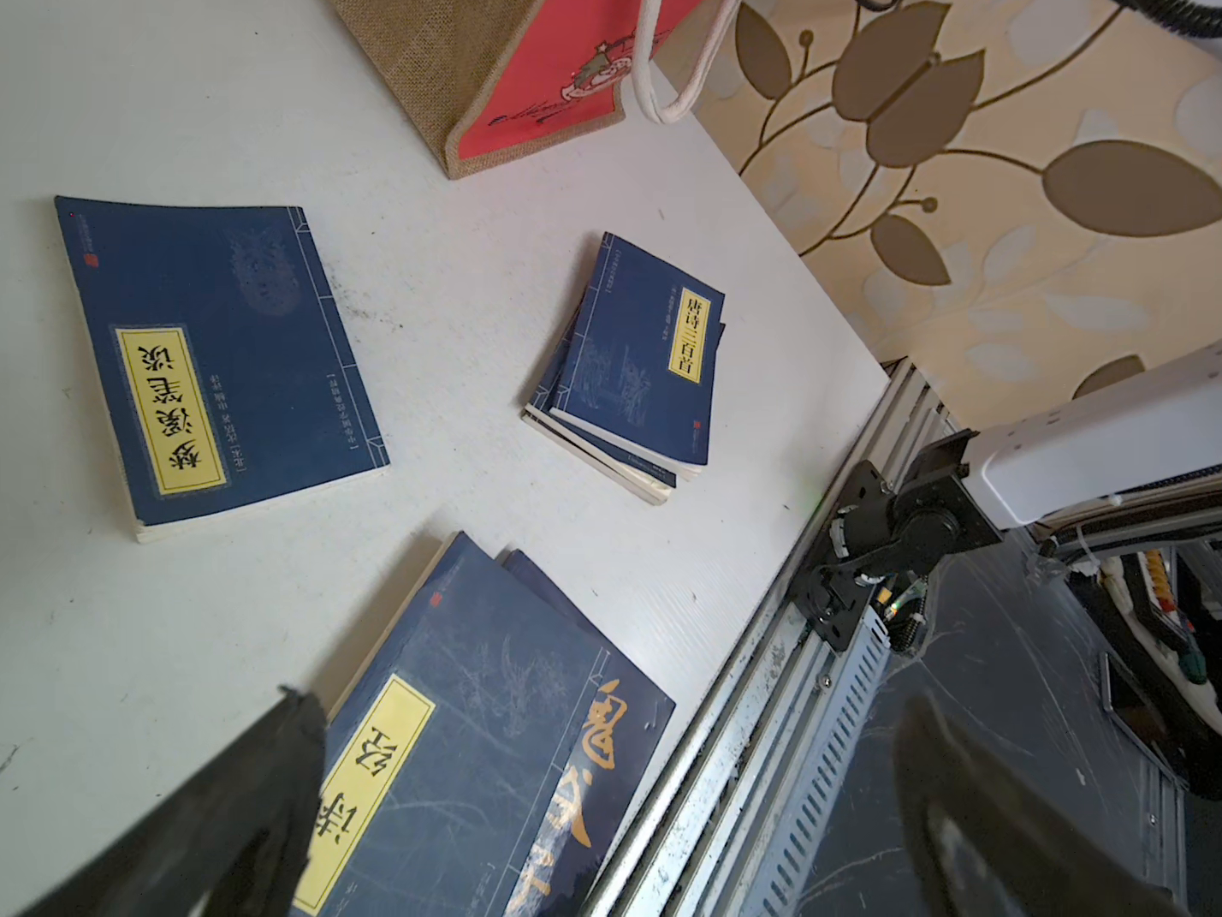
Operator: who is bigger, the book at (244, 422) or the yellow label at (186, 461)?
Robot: the book
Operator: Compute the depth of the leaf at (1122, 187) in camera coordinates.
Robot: 21.8 in
